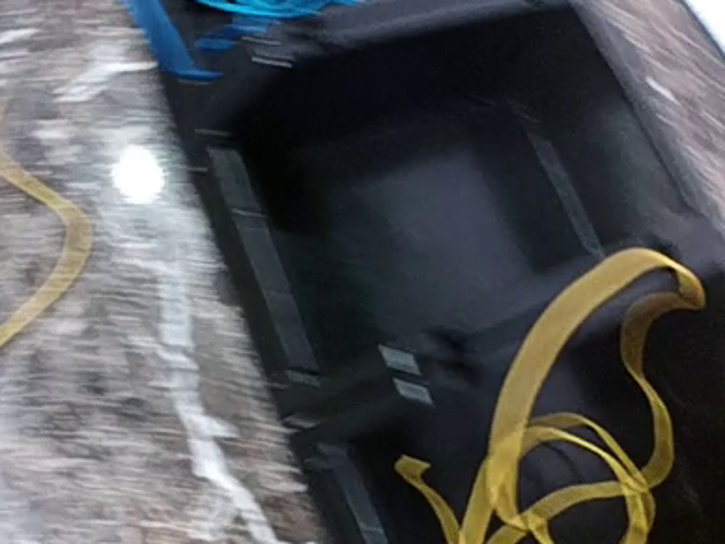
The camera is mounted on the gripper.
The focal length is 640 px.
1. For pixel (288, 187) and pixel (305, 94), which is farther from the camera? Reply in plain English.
Pixel (288, 187), it's more distant.
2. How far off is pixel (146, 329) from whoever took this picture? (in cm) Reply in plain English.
That's 25.4 cm.
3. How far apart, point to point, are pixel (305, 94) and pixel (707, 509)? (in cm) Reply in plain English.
roughly 25.4 cm
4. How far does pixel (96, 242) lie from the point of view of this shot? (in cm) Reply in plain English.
Maybe 26.1 cm.
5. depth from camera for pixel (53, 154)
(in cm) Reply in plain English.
About 26.8 cm from the camera.
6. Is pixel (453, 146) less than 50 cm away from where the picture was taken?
yes
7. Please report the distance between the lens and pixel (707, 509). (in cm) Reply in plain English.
Roughly 25.5 cm.
